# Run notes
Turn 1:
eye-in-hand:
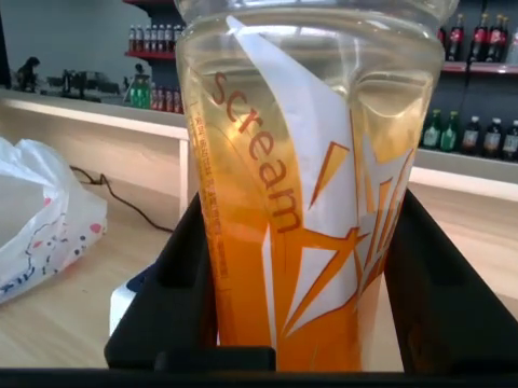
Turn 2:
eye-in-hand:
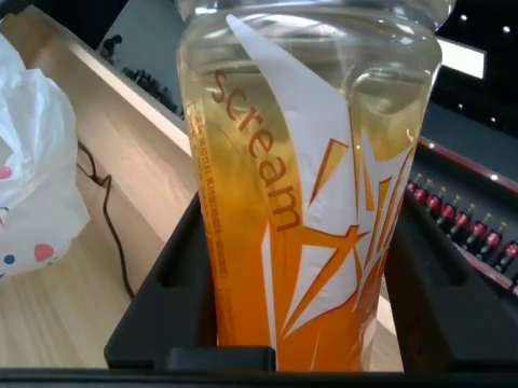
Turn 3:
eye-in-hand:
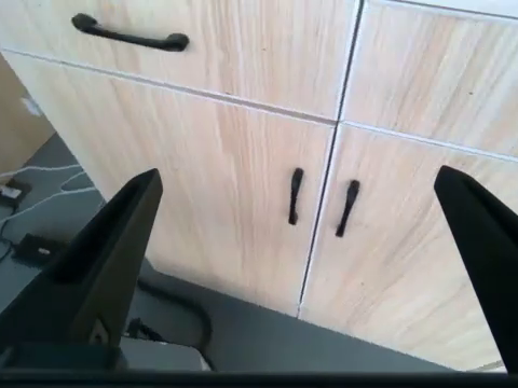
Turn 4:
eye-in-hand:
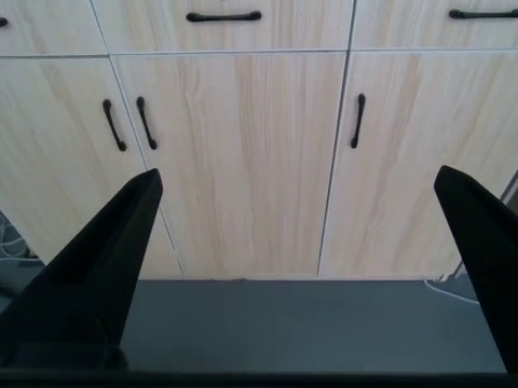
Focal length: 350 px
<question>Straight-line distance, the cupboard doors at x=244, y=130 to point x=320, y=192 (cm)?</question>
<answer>Around 25.4 centimeters.</answer>
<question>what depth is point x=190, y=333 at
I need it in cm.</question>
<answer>Around 107.1 centimeters.</answer>
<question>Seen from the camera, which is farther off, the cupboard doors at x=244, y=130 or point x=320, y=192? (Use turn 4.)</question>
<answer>Point x=320, y=192.</answer>
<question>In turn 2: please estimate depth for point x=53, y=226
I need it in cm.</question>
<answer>Around 30.5 centimeters.</answer>
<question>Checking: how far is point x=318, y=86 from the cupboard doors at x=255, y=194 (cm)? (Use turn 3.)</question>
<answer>Around 22.0 centimeters.</answer>
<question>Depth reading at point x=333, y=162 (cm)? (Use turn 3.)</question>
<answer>Around 37.7 centimeters.</answer>
